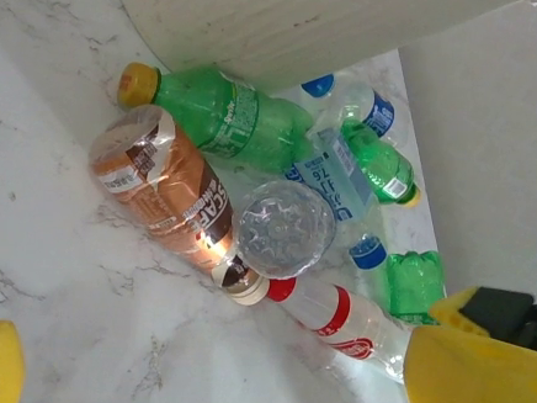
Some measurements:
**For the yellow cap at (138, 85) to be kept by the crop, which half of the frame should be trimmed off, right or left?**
Right

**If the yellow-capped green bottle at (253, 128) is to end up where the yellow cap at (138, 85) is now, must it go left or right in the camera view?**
Left

